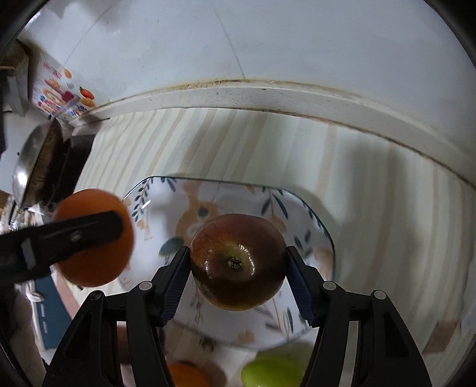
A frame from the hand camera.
From the camera's viewpoint, the closer of the patterned oval plate located at <167, 208> and the brownish apple located at <237, 251> is the brownish apple.
The brownish apple located at <237, 251> has a width of 5.4 cm.
